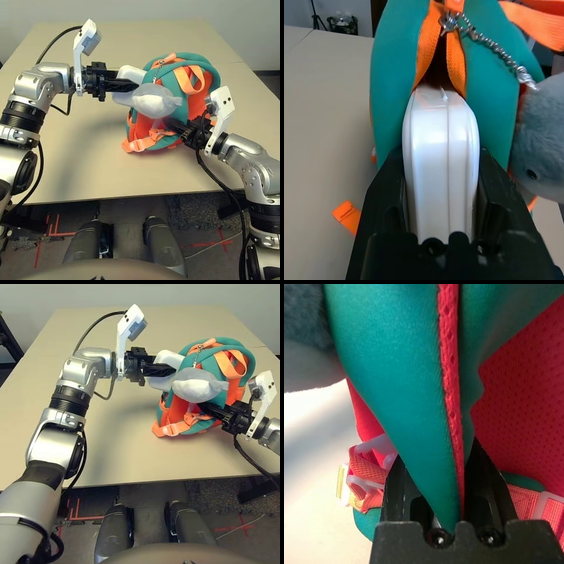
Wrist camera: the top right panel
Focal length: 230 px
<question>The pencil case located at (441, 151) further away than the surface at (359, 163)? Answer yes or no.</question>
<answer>no</answer>
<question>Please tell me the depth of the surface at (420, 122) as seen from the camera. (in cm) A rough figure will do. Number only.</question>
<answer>9</answer>
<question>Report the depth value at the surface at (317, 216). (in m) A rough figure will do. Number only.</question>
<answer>0.28</answer>
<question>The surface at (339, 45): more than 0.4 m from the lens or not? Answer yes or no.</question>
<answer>yes</answer>
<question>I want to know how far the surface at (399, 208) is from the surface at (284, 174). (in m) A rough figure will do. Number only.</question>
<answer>0.30</answer>
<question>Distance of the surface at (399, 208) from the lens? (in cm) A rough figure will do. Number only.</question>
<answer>8</answer>
